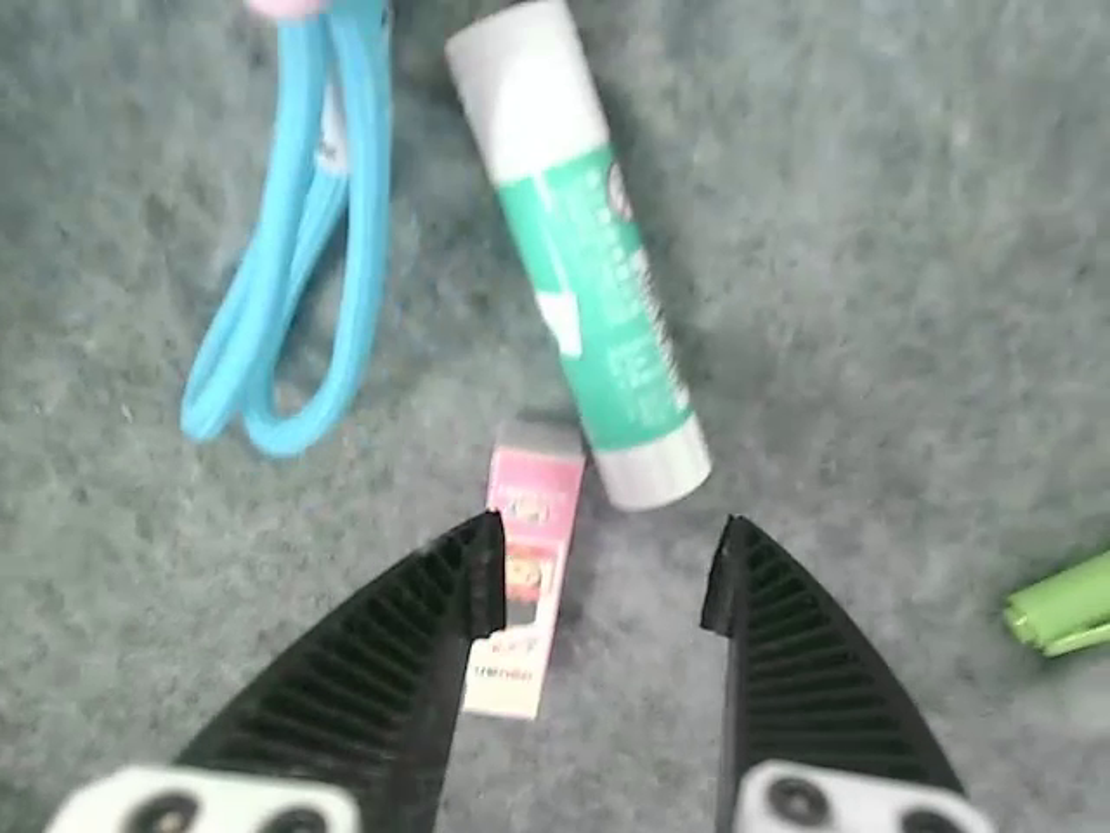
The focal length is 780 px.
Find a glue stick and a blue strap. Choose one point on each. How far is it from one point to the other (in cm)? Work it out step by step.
Glue stick: pixel (581, 261), depth ≈ 13.0 cm
Blue strap: pixel (292, 261), depth ≈ 12.6 cm
Difference across the image ≈ 4.7 cm
Depth difference = 13.0 - 12.6 = 0.4 cm
Straight-line distance = √(difference across the image² + depth difference²) = √(4.7² + 0.4²) = 4.7 cm
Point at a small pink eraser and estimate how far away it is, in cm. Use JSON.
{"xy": [522, 592], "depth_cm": 15.4}
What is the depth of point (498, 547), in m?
0.126
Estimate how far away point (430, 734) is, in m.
0.096
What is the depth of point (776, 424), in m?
0.158
